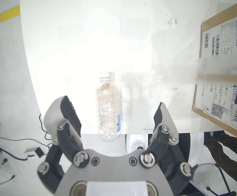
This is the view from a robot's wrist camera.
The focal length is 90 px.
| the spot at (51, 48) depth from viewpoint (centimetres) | 23.6 |
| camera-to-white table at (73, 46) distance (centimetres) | 23.2 |
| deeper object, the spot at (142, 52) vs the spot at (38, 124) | spot at (38, 124) |
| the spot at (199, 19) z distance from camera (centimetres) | 19.6 |
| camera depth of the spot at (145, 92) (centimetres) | 25.3 |
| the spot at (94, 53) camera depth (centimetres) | 23.4 |
